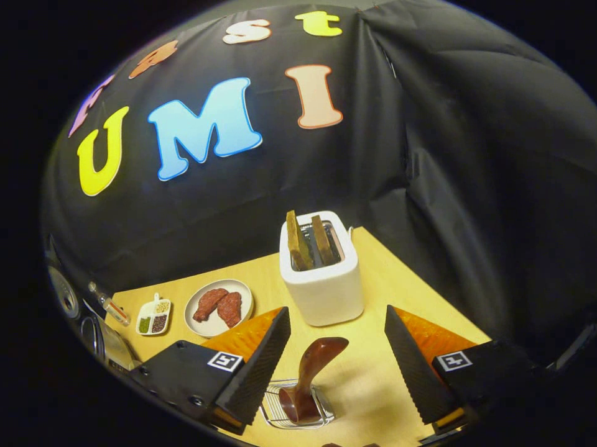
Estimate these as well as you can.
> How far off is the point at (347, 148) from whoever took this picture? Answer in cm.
68.9
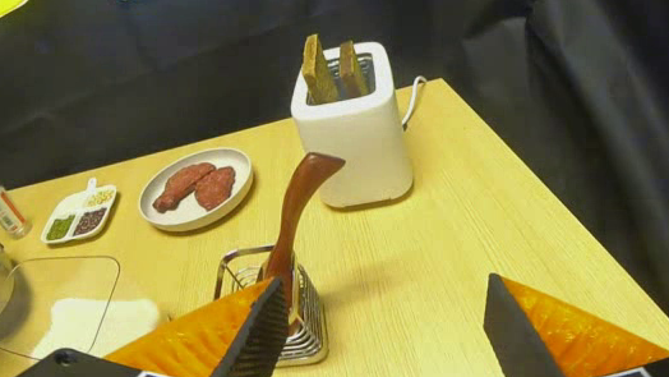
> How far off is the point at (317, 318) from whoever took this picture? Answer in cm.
37.2
